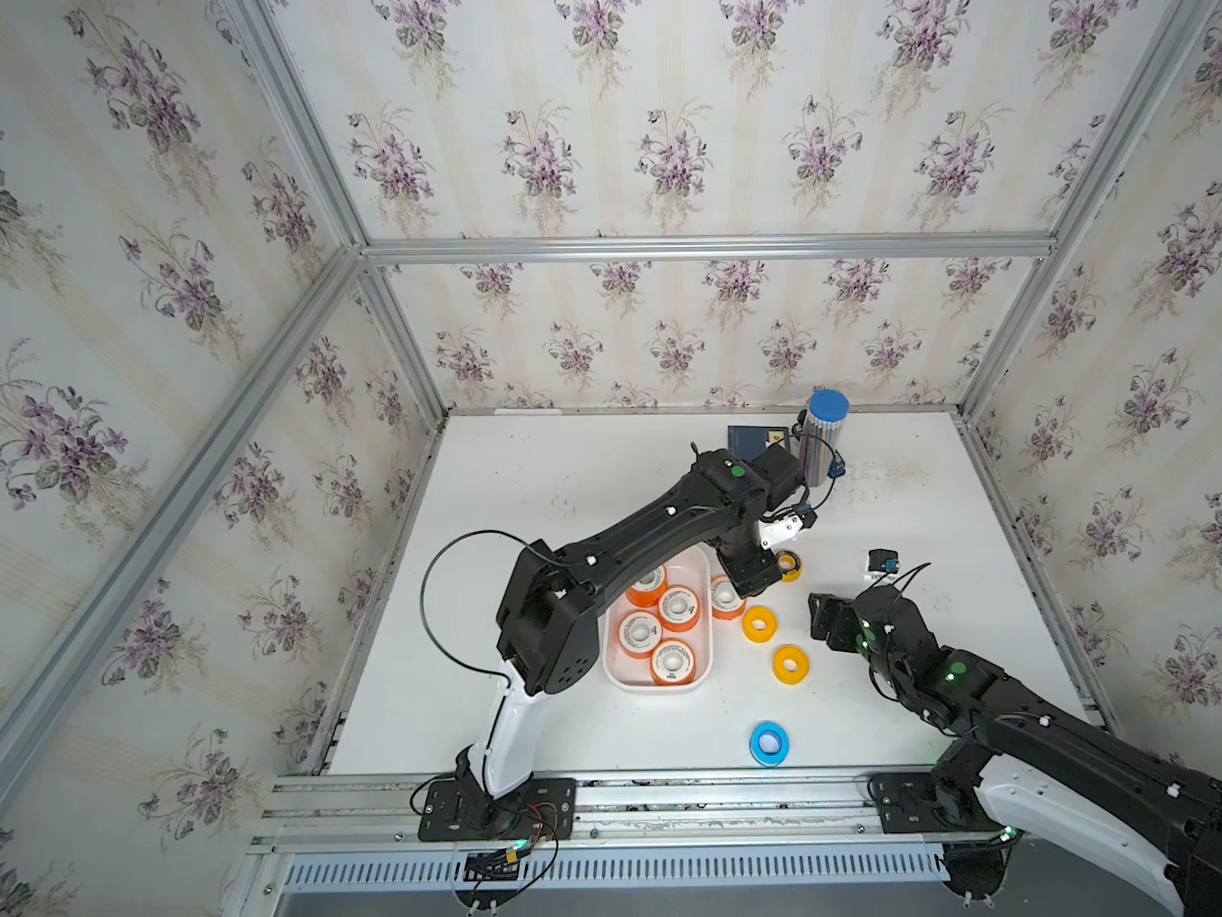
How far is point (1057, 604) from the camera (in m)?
1.00
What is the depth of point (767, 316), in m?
1.11
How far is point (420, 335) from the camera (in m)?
1.11
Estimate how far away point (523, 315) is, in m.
1.10
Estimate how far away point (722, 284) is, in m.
1.06
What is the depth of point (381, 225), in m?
0.94
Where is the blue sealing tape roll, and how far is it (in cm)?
(769, 744), 80.3 cm
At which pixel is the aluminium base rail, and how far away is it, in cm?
(765, 830), 73.9 cm
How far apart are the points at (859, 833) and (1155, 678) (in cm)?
49.6
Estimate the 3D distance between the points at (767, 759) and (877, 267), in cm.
85.4
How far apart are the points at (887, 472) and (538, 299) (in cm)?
76.8
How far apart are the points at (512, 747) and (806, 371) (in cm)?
92.1
